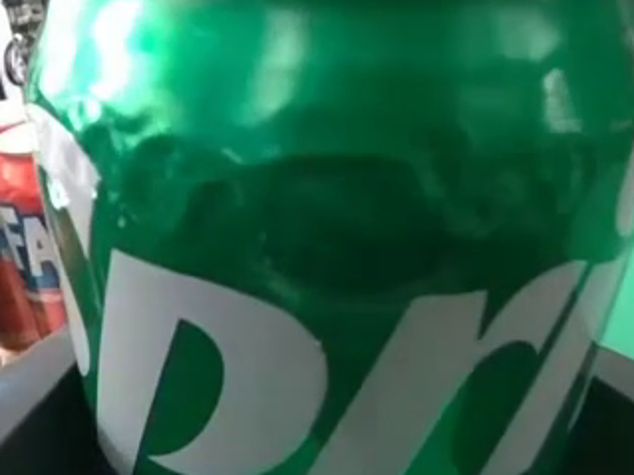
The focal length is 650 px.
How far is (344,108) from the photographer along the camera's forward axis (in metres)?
0.050

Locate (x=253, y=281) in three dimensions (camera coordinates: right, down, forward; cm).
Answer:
(-0.6, 0.4, 5.5)

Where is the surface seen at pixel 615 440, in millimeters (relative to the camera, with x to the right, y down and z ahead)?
(35, 24, 81)

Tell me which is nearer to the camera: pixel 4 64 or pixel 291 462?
pixel 291 462

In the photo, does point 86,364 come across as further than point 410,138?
Yes

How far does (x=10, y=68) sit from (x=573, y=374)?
3.521 m

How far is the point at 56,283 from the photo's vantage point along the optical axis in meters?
0.260

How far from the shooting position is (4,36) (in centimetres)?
314.2

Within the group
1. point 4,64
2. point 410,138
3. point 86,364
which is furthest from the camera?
point 4,64

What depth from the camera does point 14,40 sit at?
3.119 metres

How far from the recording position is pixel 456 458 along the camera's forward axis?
6.5 cm

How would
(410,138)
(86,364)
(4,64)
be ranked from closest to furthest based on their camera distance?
1. (410,138)
2. (86,364)
3. (4,64)

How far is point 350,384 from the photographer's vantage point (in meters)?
0.059

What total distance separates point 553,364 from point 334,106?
35 millimetres

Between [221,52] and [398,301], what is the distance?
0.99 inches

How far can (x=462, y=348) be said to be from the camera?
0.059m

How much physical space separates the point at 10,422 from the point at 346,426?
3.5cm

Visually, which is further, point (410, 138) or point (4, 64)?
point (4, 64)

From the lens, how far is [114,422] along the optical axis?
7.1cm

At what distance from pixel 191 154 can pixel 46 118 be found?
0.018m

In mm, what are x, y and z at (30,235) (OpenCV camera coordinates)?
(-113, -1, 245)

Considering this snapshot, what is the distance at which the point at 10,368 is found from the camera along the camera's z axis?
0.078 m
